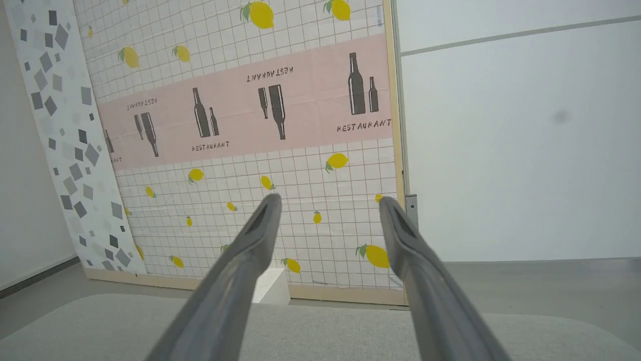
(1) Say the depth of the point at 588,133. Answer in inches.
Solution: 27.9
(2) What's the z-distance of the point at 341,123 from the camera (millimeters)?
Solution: 739
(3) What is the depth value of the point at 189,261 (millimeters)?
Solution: 1045
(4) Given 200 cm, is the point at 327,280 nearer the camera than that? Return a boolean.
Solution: True
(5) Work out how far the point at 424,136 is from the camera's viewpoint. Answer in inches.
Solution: 33.0
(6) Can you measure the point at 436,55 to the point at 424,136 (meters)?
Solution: 0.256
